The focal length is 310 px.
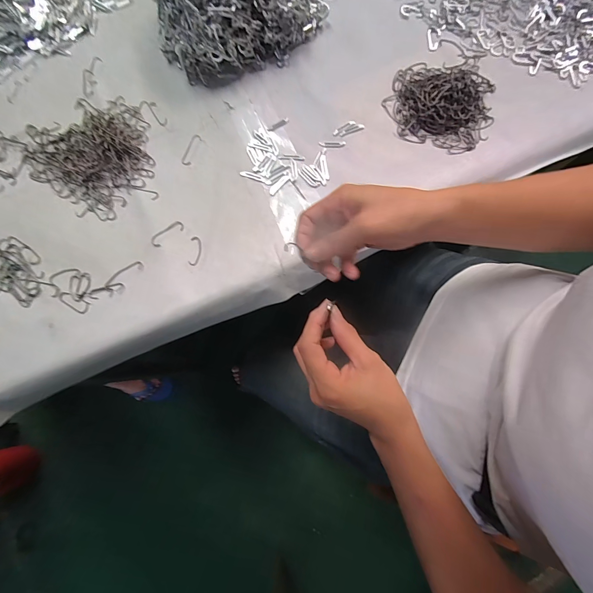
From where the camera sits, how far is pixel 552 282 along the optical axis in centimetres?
31.9

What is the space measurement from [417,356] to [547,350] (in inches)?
5.76

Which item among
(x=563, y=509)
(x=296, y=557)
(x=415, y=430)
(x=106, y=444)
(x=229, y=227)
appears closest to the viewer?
(x=563, y=509)

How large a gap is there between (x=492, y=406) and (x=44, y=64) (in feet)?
2.368

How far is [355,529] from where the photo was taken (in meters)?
1.020

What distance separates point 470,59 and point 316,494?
4.020 feet

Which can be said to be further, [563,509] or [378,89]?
[378,89]

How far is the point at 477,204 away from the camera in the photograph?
0.842 feet

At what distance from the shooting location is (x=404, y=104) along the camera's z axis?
0.423m

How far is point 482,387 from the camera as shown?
1.005ft

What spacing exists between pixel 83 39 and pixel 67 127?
0.489 feet

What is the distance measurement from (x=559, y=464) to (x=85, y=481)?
58.54 inches

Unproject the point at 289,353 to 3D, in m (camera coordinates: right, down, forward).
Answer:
(-0.014, 0.115, 0.612)

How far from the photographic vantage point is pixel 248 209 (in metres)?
0.397

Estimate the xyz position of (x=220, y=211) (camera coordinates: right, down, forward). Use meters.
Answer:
(-0.099, -0.110, 0.397)

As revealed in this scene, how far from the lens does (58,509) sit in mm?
1080

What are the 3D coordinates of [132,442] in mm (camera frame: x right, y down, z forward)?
(-688, 612, 1285)

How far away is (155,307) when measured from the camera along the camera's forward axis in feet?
1.199

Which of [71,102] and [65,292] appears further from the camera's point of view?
[71,102]

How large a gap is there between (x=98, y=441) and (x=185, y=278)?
1233 mm

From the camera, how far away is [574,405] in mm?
187

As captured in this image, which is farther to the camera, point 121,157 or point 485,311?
point 121,157

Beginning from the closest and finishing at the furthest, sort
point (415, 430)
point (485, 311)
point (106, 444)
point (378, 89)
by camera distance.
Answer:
point (415, 430) → point (485, 311) → point (378, 89) → point (106, 444)
